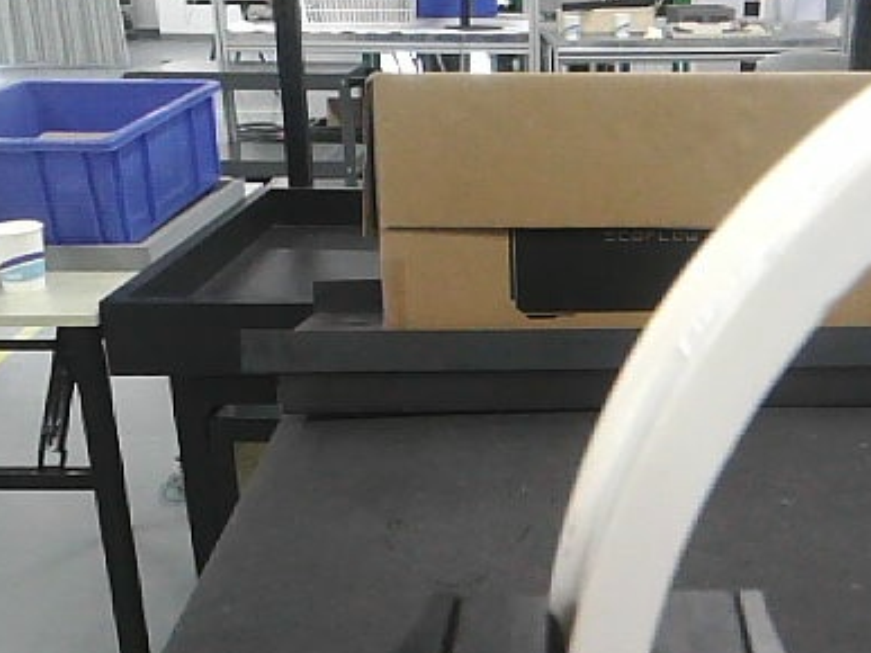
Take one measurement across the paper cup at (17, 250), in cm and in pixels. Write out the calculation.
Actual span ≈ 8.4 cm
Edges: (12, 222), (25, 290)
Apparent span = √((25 − 12)² + (290 − 222)²) = 69 px
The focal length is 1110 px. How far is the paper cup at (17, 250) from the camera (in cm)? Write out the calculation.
Distance from the camera = focal length × actual span ÷ apparent span = 1110 × 8.4 ÷ 69 = 135.1 cm
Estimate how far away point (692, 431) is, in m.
0.085
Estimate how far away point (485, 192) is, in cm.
91.5
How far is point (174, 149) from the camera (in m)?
1.608
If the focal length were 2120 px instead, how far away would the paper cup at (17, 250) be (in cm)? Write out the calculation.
Distance from the camera = focal length × actual span ÷ apparent span = 2120 × 8.4 ÷ 69 = 258.1 cm
